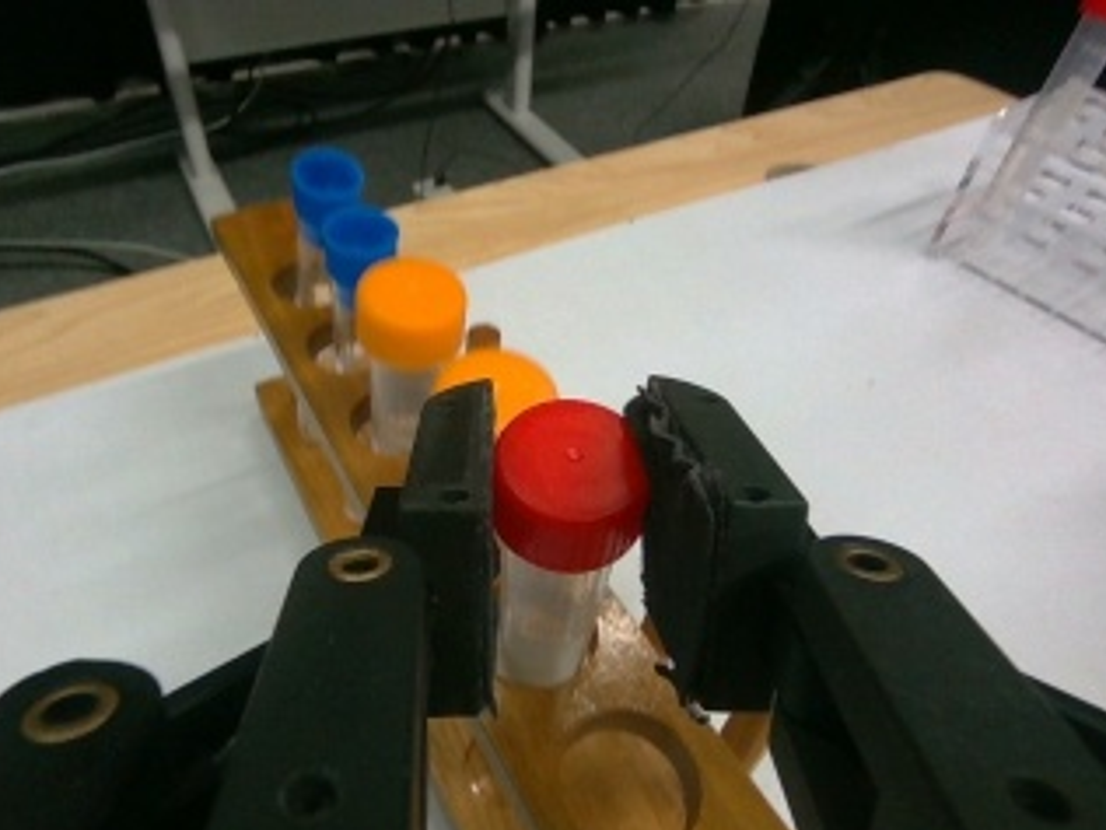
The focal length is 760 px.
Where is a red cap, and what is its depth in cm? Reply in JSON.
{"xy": [572, 471], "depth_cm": 8.6}
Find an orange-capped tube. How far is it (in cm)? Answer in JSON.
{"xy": [411, 288], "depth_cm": 14.2}
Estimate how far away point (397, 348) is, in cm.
13.9
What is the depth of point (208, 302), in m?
0.372
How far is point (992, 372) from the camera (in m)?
0.326
